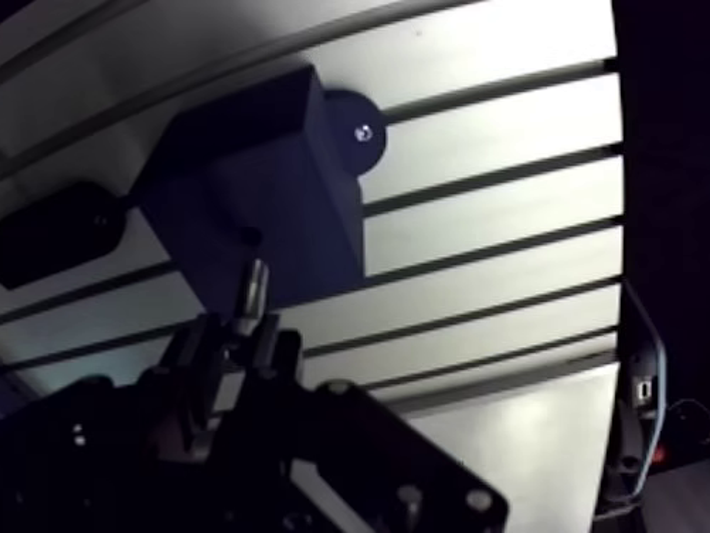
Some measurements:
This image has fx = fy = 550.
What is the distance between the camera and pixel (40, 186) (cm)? 27.4 centimeters or so.
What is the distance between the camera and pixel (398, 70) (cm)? 24.2 centimeters or so.
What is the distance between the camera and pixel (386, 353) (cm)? 37.1 centimeters or so.
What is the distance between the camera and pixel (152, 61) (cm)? 23.2 centimeters or so.
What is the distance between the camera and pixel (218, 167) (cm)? 19.5 centimeters or so.
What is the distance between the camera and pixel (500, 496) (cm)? 9.2 centimeters or so.
